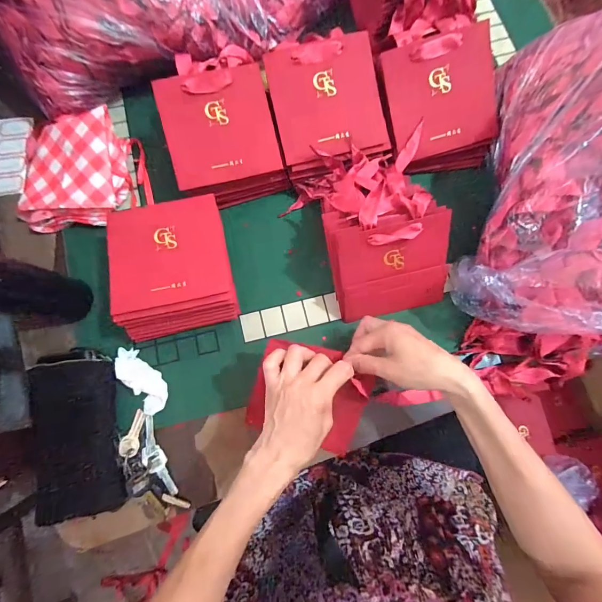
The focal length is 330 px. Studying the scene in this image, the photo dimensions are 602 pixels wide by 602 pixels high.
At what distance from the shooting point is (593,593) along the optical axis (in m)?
0.29

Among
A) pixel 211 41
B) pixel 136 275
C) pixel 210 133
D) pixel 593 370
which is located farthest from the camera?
pixel 593 370

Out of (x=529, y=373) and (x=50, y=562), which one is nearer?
(x=529, y=373)

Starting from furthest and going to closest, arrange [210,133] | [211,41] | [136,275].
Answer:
[211,41], [210,133], [136,275]

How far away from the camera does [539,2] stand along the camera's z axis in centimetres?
57.5

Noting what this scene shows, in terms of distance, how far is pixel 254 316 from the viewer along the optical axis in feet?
1.55

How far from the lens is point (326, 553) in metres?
0.41

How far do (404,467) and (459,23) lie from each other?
618mm

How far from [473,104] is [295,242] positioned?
0.30 metres

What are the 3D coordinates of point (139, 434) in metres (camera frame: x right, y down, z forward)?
(-0.209, 0.173, 0.429)

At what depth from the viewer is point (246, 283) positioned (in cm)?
48.1

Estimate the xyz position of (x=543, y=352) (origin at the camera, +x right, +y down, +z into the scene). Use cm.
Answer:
(30.7, 6.5, 41.9)

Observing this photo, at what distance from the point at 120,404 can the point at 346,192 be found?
1.332 feet

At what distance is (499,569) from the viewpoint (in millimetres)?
478

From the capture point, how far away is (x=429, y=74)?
0.44m

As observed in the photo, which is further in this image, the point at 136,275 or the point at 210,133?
the point at 210,133

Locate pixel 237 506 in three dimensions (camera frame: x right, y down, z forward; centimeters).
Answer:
(-5.9, 19.1, 30.9)

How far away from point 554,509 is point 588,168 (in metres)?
0.34

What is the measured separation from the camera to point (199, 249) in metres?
0.42

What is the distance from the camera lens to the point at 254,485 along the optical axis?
0.32 metres

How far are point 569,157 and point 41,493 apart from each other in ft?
2.41

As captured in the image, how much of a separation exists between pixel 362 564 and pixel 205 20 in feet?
2.44
